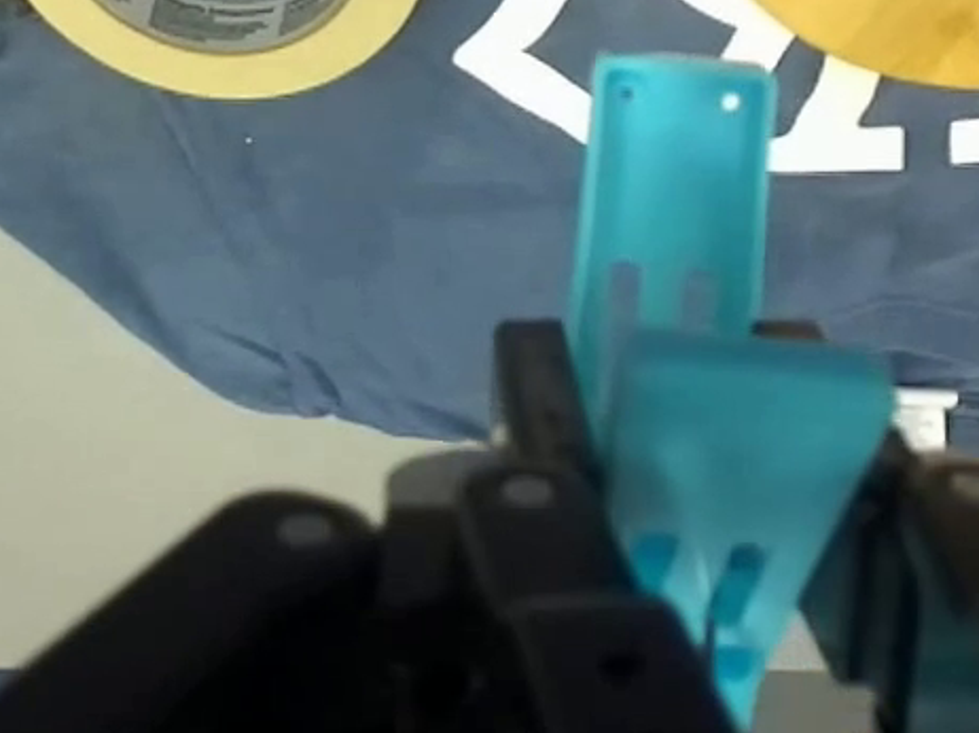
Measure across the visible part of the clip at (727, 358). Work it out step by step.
Real size ≈ 5.9 cm
Endpoints: (655, 57), (790, 615)
Apparent size = √((790 − 655)² + (615 − 57)²) = 574 px
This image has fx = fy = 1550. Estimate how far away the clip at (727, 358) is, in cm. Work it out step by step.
Distance from the camera = focal length × real size ÷ apparent size = 1550 × 5.9 ÷ 574 = 15.9 cm
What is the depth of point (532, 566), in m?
0.116
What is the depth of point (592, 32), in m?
0.436
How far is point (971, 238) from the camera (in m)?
0.472
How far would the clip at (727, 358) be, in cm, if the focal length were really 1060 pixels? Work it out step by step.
Distance from the camera = focal length × real size ÷ apparent size = 1060 × 5.9 ÷ 574 = 10.9 cm
